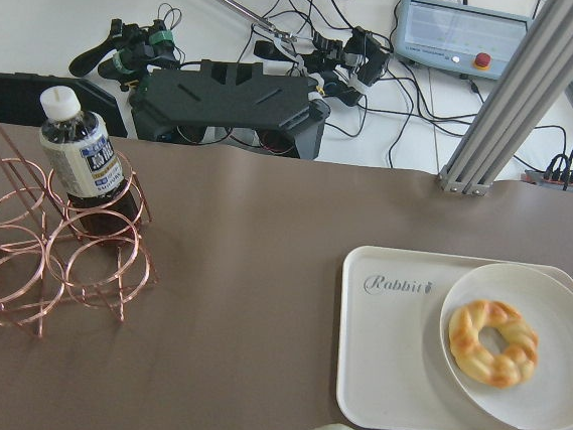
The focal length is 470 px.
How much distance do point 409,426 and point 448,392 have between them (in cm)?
6.2

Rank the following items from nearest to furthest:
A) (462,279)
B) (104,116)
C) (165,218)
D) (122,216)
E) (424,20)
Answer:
(122,216), (462,279), (165,218), (104,116), (424,20)

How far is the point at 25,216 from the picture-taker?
1.984 feet

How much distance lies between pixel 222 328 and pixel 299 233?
0.16m

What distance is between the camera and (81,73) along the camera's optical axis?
869mm

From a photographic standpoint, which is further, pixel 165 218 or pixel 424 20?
pixel 424 20

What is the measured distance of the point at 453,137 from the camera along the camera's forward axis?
2.856 feet

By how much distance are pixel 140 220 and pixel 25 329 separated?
0.18m

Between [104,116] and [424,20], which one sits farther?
[424,20]

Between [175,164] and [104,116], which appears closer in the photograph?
[175,164]

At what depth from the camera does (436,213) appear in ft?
2.13

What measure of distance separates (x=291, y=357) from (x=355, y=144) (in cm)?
44.1

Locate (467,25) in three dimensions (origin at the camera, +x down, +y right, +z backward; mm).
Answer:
(-413, 395, -1011)

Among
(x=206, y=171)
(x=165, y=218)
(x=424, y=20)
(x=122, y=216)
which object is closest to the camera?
(x=122, y=216)

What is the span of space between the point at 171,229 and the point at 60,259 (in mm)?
135

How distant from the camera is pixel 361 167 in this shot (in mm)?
682

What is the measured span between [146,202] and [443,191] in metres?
0.41

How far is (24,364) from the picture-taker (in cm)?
51.3

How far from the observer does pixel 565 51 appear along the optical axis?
457mm

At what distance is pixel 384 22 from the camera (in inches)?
40.81

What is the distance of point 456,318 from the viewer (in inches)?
21.43

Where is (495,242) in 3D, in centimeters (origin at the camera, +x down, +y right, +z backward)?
(3.7, 28.7, -63.3)

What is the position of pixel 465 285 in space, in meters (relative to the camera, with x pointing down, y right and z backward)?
(0.088, 0.223, -0.576)
